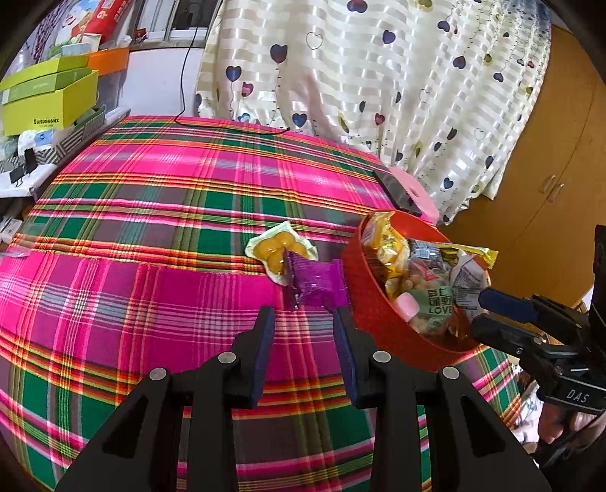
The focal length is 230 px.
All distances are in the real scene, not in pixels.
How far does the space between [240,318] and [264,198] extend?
0.605 ft

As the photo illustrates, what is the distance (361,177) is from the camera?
0.499 meters

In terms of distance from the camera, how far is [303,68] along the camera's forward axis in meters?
0.471

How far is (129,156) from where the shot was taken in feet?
0.964

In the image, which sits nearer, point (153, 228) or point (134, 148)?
point (153, 228)

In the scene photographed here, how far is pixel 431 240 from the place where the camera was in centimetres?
32.4

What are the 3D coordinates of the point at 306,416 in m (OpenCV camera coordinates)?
(0.005, 0.128, 0.151)

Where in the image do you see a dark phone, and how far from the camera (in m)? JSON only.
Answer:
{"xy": [396, 191], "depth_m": 0.490}

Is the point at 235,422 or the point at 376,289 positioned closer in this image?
the point at 235,422

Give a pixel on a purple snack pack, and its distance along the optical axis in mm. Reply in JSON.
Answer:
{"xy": [316, 282], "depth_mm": 202}

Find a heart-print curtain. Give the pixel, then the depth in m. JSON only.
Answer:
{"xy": [360, 76], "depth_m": 0.532}

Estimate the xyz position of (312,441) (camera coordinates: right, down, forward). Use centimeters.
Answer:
(0.9, 14.5, 13.7)

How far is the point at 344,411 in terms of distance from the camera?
16.1 centimetres

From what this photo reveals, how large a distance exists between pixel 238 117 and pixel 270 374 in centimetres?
63.3

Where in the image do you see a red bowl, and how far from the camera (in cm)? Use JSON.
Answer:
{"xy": [371, 318], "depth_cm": 20.2}

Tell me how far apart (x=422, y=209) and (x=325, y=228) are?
19.62 inches

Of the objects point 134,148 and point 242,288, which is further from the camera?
point 134,148

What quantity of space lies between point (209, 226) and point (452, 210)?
41.16 inches

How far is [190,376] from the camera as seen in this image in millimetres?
69

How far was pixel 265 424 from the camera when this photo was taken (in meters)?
0.138

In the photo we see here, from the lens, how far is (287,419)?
0.476ft
